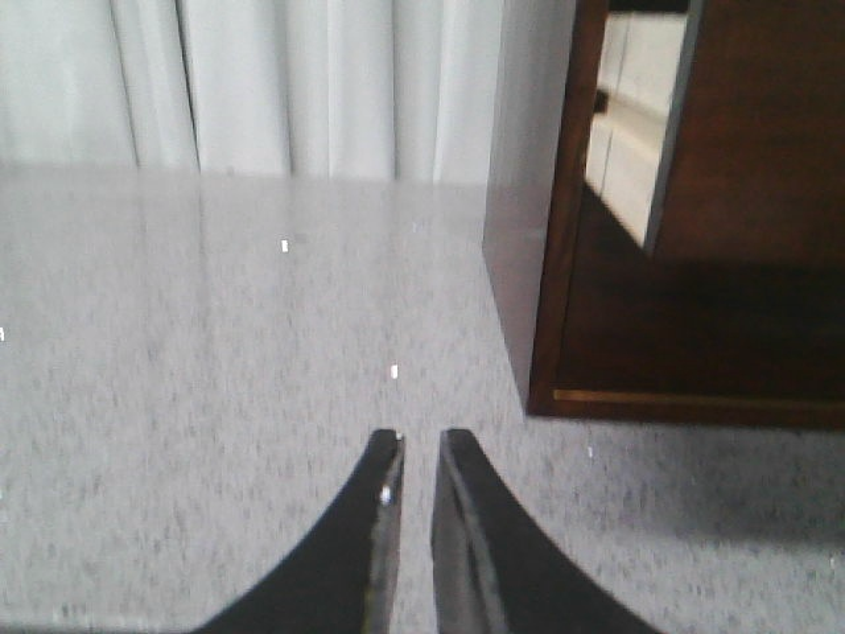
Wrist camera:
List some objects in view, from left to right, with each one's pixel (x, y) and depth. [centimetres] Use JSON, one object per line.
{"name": "white curtain", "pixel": [353, 89], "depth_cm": 73.7}
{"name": "dark brown wooden cabinet", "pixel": [729, 308], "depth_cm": 27.6}

